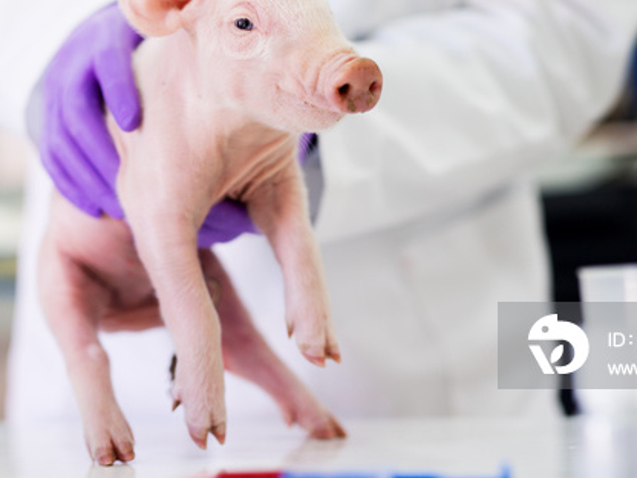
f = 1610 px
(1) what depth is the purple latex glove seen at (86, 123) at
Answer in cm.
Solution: About 87.3 centimetres
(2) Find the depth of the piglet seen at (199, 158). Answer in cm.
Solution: About 84.6 centimetres
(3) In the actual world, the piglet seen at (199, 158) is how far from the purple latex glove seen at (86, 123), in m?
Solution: About 0.070 metres
